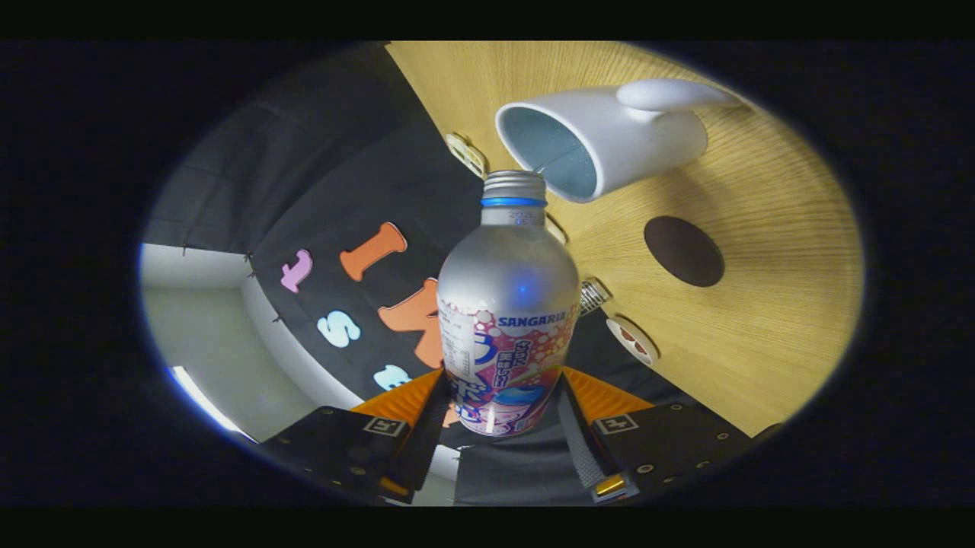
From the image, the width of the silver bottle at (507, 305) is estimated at 2.3 in.
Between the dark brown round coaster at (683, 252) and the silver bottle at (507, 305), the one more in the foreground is the silver bottle.
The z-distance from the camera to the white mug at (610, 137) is 2.6 in.
